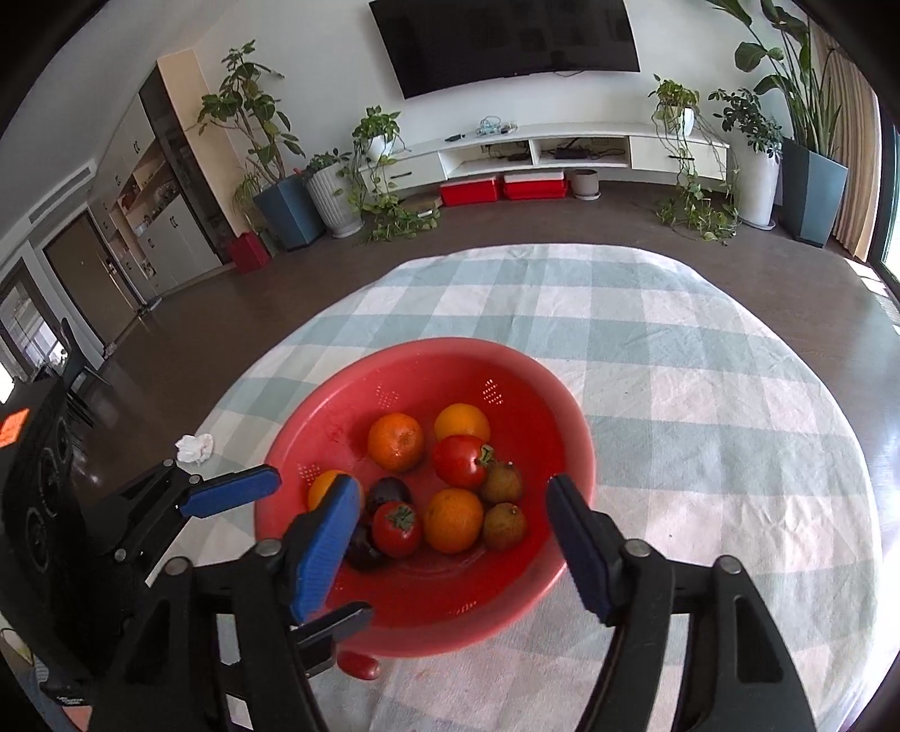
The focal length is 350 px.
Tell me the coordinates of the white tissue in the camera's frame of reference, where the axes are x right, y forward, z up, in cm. (-28.0, 29.2, -6.2)
